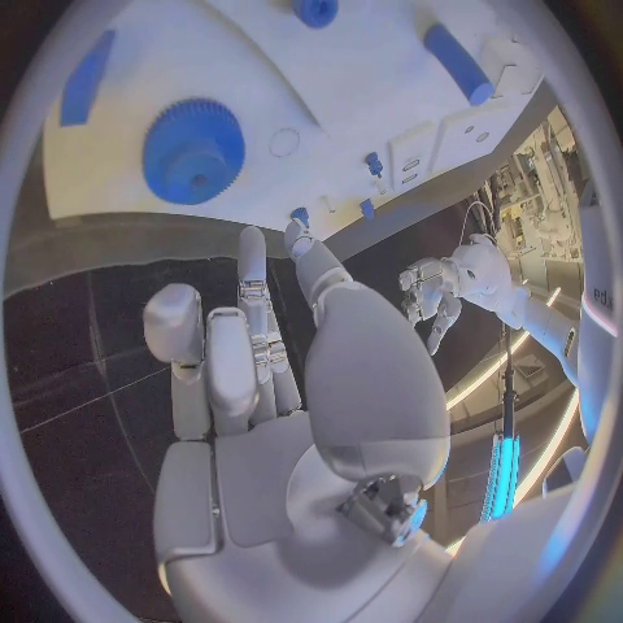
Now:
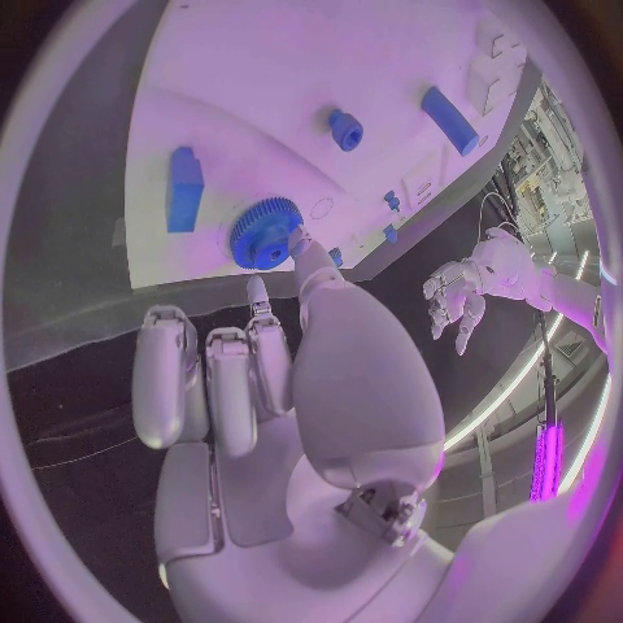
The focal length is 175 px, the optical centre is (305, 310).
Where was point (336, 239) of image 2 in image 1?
[303, 195]
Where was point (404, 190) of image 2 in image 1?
[389, 157]
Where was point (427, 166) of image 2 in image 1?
[420, 136]
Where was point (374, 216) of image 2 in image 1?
[351, 179]
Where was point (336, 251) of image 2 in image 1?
[303, 211]
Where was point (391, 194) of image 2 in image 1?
[374, 156]
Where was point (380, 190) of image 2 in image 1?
[363, 146]
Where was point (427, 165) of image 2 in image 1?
[420, 135]
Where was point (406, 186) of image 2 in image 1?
[393, 153]
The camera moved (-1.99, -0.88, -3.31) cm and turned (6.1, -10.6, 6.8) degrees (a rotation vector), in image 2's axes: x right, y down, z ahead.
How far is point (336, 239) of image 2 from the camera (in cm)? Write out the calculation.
Match in image 1: (303, 195)
Lens distortion: too large to triangulate
Estimated depth ≈ 21.8 cm
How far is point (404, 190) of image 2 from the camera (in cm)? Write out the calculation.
Match in image 1: (389, 157)
Lens distortion: too large to triangulate
Estimated depth ≈ 18.3 cm
